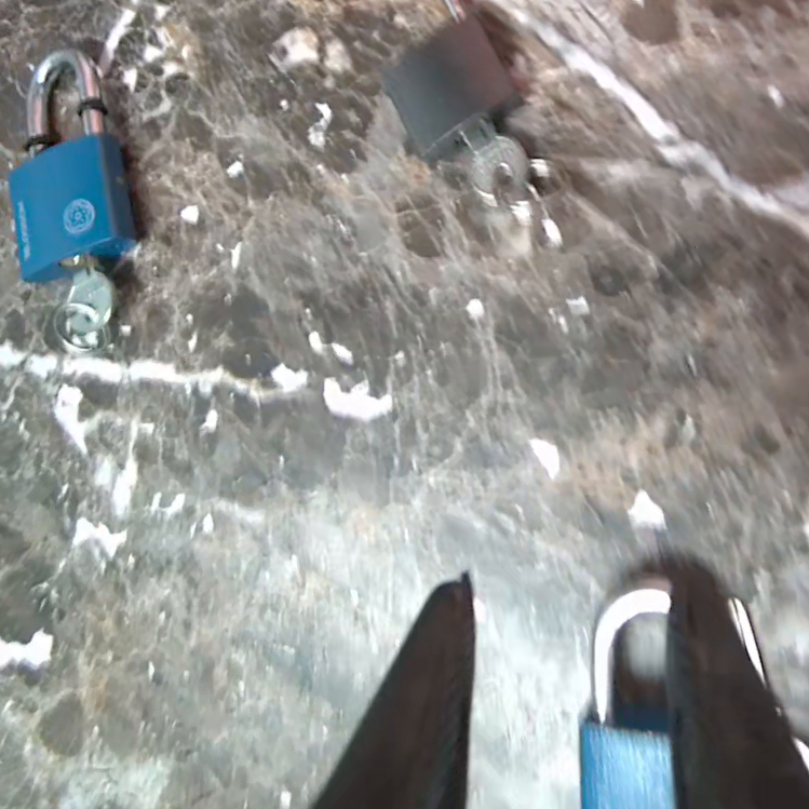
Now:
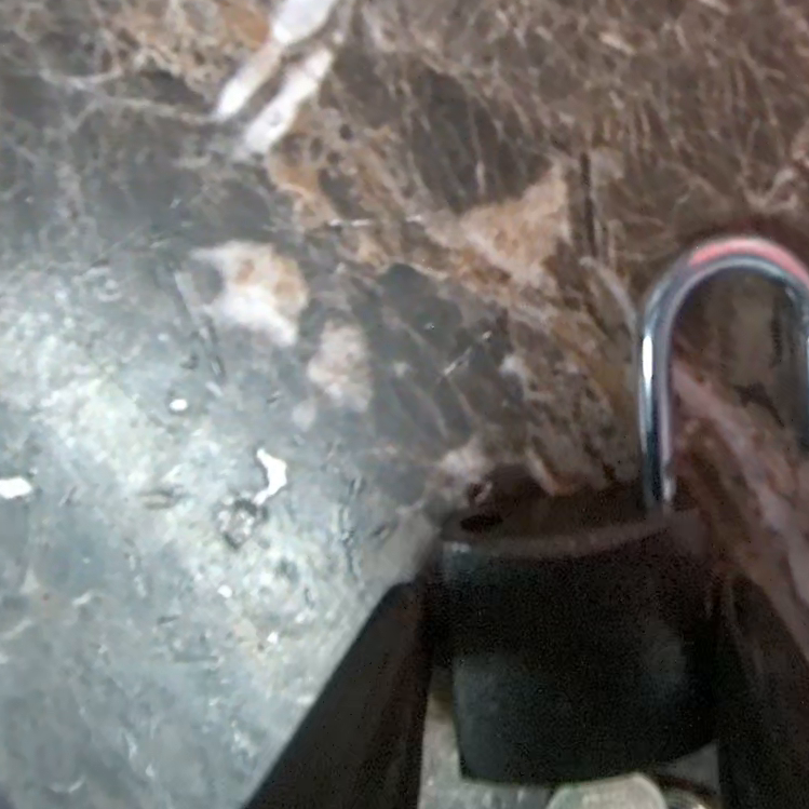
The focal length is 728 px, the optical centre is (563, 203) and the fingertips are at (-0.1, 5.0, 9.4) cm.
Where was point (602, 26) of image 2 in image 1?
out of view
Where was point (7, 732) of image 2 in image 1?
[257, 269]
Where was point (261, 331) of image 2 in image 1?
[305, 59]
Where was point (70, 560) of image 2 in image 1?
[261, 186]
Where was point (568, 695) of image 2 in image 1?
[436, 95]
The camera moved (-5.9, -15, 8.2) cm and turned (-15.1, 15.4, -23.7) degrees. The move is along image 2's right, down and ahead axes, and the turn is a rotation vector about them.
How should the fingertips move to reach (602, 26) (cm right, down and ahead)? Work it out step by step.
Same point in image 1: out of view, so can't triangulate
Depth ≈ 9.4 cm
Right of the camera ≈ 0.5 cm
Down from the camera ≈ -2.1 cm
From the fingertips = (right, down, depth) - fingertips = (0.5, -2.1, 9.4) - (-0.1, 5.0, 9.4) = (0.6, -7.1, 0.0) cm
Between the fingers? no
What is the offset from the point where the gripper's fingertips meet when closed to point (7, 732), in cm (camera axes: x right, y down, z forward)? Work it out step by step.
Same point in image 1: (257, 269)
Lens distortion: small
Without the rotation = (257, 269) rotated by (15.1, -15.4, 23.7) degrees = (20, -130)
Disparity in y = -130 - 732 = -862 px
Pixels from centre = -130 - 203 = -333 px
Depth = (focal length * move down - pixels from centre * move ahead) / disparity = (728 * (-15) - (-333) * 8.2) / (-862) = (-10920 - (-2730.6)) / (-862) = -8189.4 / (-862) = 9.5 cm
Right of the camera ≈ -7.3 cm
Down from the camera ≈ 6.5 cm
From the fingertips = (right, down, depth) - fingertips = (-7.3, 6.5, 9.5) - (-0.1, 5.0, 9.4) = (-7.2, 1.5, 0.1) cm
Between the fingers? no
